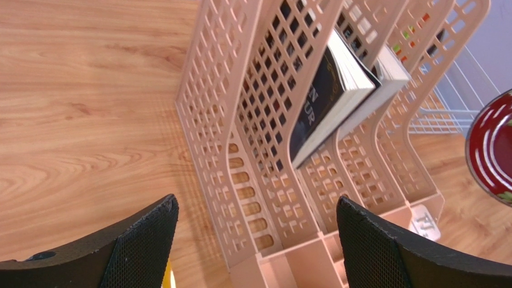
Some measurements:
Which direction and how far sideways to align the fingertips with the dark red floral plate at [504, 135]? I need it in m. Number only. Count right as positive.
0.311

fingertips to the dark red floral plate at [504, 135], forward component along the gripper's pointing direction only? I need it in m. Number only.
0.184

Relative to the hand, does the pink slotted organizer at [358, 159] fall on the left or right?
right

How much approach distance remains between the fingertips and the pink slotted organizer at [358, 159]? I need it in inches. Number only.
8.9

